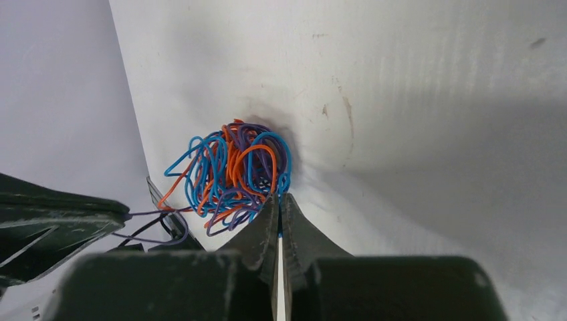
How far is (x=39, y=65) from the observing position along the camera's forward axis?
58.3 cm

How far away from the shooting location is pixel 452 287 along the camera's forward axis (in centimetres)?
2.9

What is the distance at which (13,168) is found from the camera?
0.601 meters

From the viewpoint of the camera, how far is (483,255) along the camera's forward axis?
102 millimetres

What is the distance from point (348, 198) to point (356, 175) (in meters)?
0.015

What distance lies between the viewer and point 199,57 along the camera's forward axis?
0.866 feet

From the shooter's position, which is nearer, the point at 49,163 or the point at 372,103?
the point at 372,103

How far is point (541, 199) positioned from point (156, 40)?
15.73 inches

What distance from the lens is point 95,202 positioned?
0.183 m

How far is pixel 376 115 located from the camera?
0.124m

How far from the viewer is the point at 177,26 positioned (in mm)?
291

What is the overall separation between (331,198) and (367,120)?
0.053 meters

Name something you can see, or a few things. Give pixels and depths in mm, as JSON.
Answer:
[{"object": "ball", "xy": [235, 174], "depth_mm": 179}]

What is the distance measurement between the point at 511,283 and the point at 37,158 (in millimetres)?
799

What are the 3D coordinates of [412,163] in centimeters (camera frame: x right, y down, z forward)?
(5.4, 0.2, 11.6)

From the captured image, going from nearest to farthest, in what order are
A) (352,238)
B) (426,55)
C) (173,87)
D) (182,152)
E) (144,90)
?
(426,55)
(352,238)
(173,87)
(182,152)
(144,90)

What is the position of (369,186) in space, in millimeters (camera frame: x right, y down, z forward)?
(43, 13, 138)

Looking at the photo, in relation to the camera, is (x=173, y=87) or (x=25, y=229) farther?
(x=173, y=87)
